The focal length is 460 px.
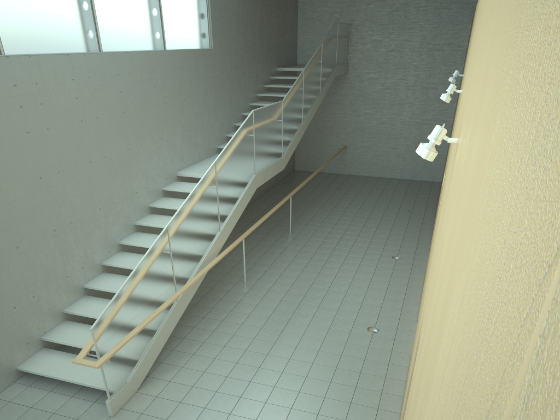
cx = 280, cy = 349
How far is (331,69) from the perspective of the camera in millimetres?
11738

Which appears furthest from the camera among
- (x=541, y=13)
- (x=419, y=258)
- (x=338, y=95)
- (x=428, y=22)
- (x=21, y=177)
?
(x=338, y=95)

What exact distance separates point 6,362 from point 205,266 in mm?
2908

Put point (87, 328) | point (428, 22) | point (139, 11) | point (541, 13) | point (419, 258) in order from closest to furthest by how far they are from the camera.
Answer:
point (541, 13) → point (87, 328) → point (139, 11) → point (419, 258) → point (428, 22)

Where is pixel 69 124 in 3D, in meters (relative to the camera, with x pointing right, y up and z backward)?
(-2.71, 2.88, -5.96)

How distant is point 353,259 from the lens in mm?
9195

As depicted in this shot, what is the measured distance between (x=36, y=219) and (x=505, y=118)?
20.7 feet

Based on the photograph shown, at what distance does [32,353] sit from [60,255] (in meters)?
1.35

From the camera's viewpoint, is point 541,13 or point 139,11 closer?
point 541,13

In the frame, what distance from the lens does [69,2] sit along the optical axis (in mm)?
5671

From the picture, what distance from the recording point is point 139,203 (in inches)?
302

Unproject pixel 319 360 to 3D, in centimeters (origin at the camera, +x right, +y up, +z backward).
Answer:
(54, -15, -630)

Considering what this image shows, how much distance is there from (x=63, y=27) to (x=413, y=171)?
36.4 ft

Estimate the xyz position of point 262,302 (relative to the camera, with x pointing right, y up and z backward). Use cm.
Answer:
(-29, 78, -769)

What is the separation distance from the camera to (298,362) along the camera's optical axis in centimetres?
626

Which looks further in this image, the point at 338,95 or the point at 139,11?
the point at 338,95

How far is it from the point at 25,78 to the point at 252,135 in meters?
3.50

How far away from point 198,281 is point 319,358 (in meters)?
2.10

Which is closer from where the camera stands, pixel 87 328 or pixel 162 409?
pixel 162 409

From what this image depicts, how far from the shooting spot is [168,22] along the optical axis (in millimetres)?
7610

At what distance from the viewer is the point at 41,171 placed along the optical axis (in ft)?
18.6

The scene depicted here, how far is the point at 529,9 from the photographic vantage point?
0.49 metres

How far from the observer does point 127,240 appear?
7355mm
